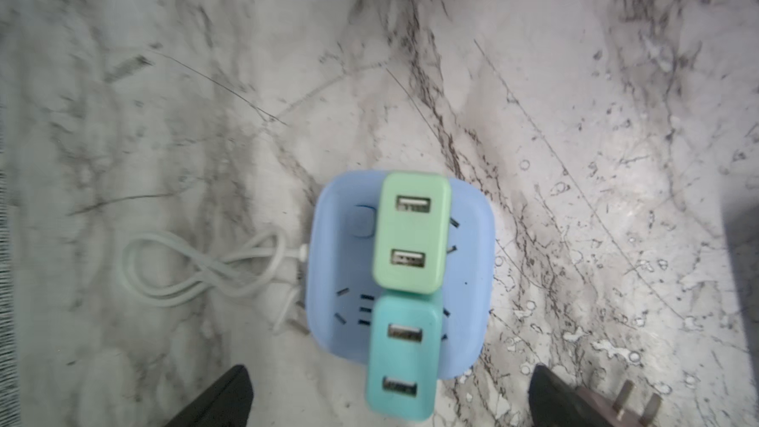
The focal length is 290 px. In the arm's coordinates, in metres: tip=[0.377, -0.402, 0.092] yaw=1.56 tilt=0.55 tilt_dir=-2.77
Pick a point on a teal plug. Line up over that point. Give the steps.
Teal plug: at (406, 316)
Going straight down, the gripper lands at: (389, 372)
Error right in the image ≈ 0.006 m
Error up in the image ≈ 0.019 m
Image right, in the arm's axes = (cos(yaw), sin(yaw)) = (cos(1.56), sin(1.56)) = (0.011, 1.000)
Image up, in the arm's axes = (-sin(yaw), cos(yaw)) = (-1.000, 0.011)
Move = error right × image right + error up × image up = 0.006 × (0.011, 1.000) + 0.019 × (-1.000, 0.011) = (-0.019, 0.006) m
Target = tip + move = (0.377, -0.402) + (-0.019, 0.006) = (0.358, -0.396) m
Distance to move = √((-0.019)² + 0.006²) = 0.01992 m
Lined up to begin with (within 0.02 m)? 0.01992 < 0.02, so yes
